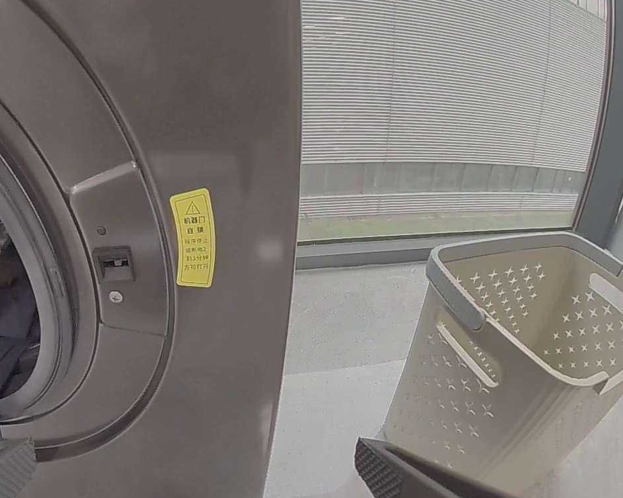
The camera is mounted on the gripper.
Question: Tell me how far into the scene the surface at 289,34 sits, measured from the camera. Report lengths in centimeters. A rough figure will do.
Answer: 14 centimeters.

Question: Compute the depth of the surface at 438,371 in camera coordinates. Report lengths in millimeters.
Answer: 451 millimeters.

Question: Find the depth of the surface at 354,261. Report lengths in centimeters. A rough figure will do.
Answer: 114 centimeters.

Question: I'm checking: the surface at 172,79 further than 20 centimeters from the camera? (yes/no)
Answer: No.

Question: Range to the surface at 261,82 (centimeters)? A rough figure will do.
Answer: 14 centimeters.

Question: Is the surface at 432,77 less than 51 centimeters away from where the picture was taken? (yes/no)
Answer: No.

